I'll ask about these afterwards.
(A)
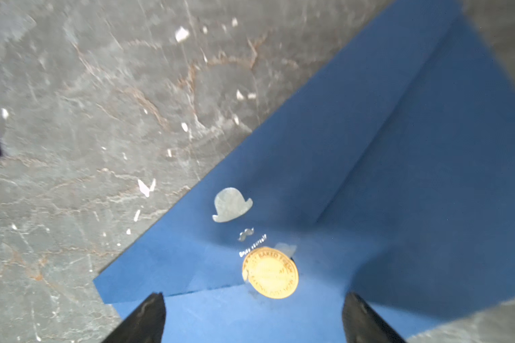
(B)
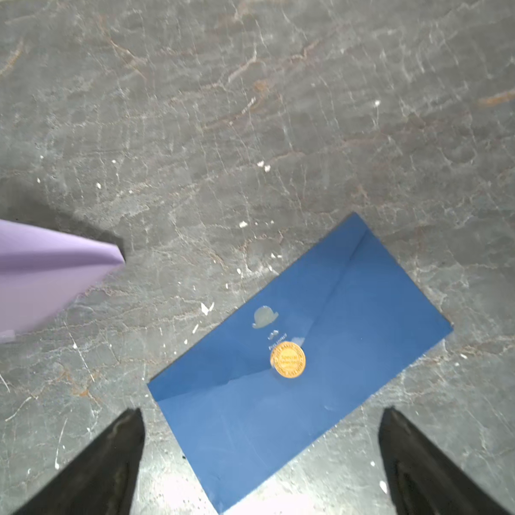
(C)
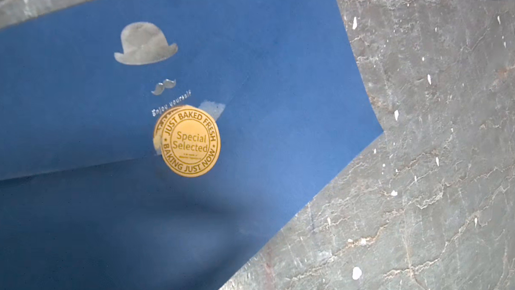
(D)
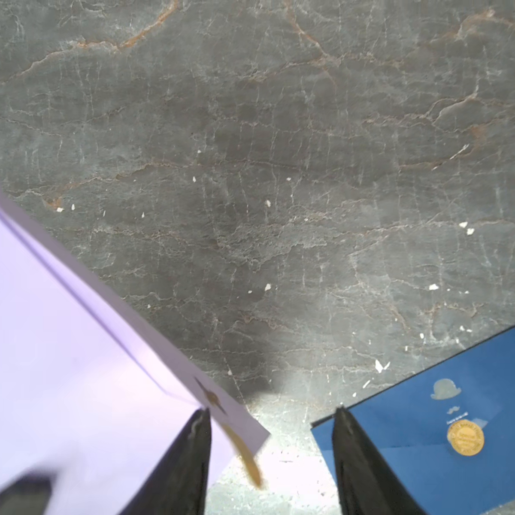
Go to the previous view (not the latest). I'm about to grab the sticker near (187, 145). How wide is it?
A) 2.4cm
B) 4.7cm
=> A
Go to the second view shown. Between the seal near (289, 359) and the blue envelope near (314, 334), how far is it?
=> 2.8cm.
